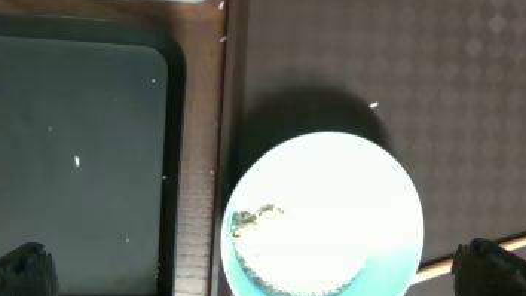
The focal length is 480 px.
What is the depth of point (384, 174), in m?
0.30
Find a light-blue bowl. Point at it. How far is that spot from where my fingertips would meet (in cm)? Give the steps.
Where the fingertips would meet: pixel (247, 266), depth ≈ 9.5 cm
Light-blue bowl: pixel (329, 167), depth ≈ 30.7 cm
Ahead = object depth - fingertip depth = 30.7 - 9.5 = 21.2 cm
Right of the fingertips ≈ 5.0 cm
Down from the fingertips ≈ 1.2 cm
Total distance = sqrt(ahead^2 + right^2 + down^2) = sqrt(21.2^2 + 5.0^2 + 1.2^2) = 21.8 cm
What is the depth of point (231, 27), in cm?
31.1
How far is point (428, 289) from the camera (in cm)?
33.6
